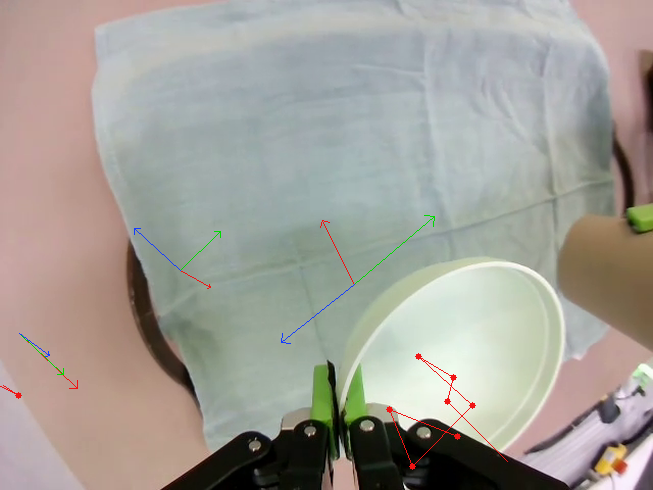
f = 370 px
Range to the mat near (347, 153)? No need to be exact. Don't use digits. two hundred twenty-two millimetres
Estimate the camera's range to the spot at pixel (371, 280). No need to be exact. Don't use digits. two hundred thirty-seven millimetres
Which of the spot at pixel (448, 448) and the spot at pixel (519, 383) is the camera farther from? the spot at pixel (519, 383)
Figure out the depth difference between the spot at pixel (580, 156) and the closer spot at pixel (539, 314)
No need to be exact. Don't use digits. one hundred seven millimetres
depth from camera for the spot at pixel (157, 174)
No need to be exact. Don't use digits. one hundred ninety-six millimetres
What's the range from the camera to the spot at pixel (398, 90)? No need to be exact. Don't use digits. two hundred twenty millimetres
